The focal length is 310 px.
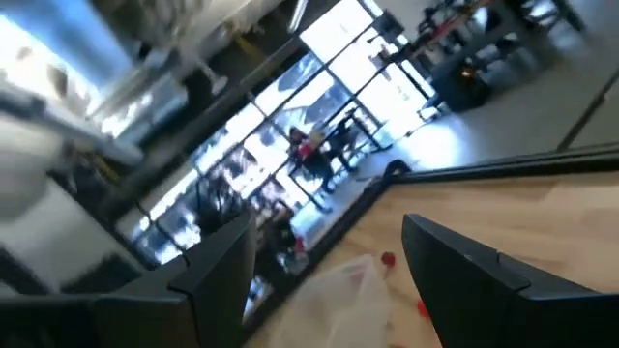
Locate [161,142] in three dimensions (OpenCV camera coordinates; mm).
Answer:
(-1957, -416, 4164)

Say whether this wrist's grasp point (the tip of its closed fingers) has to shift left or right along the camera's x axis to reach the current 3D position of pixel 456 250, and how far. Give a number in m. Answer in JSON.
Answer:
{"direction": "right", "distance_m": 0.026}

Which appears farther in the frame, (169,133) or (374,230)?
(169,133)

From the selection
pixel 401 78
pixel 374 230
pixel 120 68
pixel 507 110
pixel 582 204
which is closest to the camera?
pixel 582 204

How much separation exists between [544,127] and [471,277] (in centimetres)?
248.8

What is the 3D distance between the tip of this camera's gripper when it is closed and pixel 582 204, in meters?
0.355

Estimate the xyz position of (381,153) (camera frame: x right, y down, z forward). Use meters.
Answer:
(0.979, -0.281, 4.274)

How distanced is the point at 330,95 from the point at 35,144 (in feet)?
10.713

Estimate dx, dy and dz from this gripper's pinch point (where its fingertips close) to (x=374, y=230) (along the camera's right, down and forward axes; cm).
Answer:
(12.9, 10.1, 56.1)

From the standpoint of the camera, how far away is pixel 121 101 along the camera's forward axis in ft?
11.483

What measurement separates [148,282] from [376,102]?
4449mm

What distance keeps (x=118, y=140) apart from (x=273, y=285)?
3.542 meters

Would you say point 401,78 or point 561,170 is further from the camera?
point 401,78

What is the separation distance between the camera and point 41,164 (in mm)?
3147

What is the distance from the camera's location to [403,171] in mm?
807

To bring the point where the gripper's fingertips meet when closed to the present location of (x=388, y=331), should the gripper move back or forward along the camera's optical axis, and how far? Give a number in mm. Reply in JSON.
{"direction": "forward", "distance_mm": 292}

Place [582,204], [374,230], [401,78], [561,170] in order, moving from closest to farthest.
[582,204] → [561,170] → [374,230] → [401,78]

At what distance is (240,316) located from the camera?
8.7 centimetres

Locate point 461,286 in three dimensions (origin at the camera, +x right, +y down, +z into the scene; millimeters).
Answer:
(37, 27, 75)

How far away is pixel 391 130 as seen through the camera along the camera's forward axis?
168.69 inches

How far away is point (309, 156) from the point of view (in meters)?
4.291

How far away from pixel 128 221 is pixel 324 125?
8.973 ft

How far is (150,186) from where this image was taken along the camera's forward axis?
416.1 cm

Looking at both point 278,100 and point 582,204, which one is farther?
point 278,100

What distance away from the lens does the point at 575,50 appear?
2536 mm

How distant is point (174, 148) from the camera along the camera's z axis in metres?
4.173

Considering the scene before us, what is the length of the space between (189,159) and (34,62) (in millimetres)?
1848
